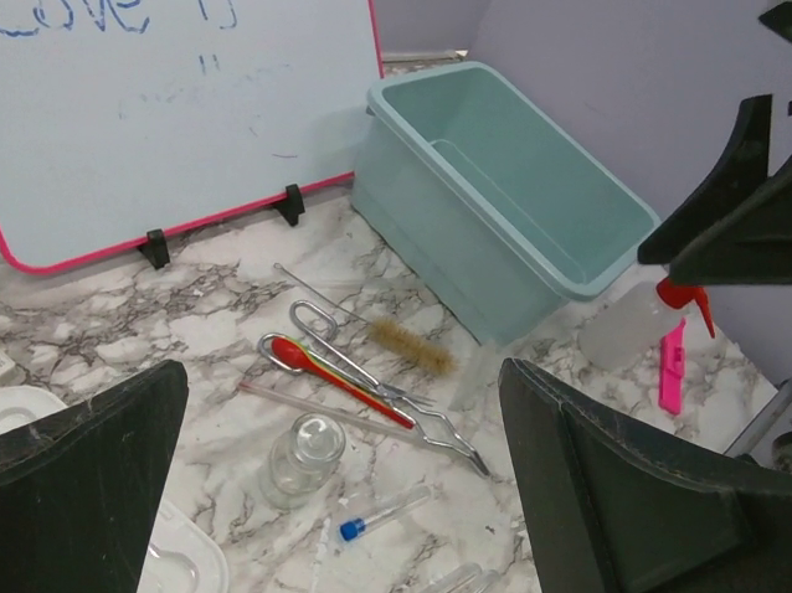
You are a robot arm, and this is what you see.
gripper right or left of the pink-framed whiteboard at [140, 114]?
Right.

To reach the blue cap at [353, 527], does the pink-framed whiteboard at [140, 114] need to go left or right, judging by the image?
Right.

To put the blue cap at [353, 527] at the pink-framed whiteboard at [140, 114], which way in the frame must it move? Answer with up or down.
Up.

